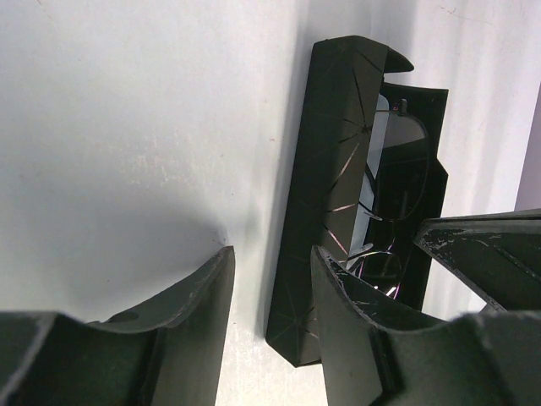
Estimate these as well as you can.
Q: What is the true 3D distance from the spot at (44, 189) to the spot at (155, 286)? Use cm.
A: 5 centimeters
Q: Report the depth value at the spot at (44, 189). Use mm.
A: 99 millimeters
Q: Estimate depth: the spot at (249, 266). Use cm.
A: 16 centimeters
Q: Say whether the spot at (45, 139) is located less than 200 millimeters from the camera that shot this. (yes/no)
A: Yes
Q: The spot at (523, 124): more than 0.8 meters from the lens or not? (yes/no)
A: No
